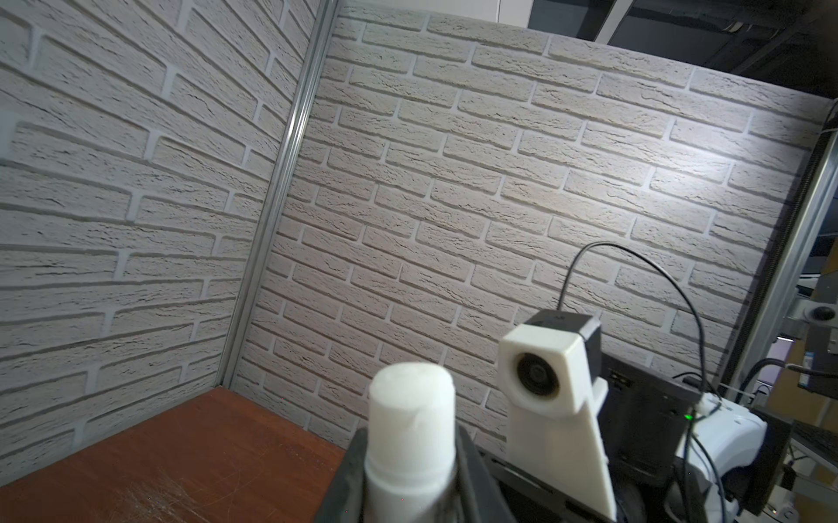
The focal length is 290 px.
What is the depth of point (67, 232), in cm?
40.0
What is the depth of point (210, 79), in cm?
50.6
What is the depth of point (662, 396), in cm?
17.1
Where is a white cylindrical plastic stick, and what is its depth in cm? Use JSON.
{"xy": [411, 449], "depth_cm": 6.9}
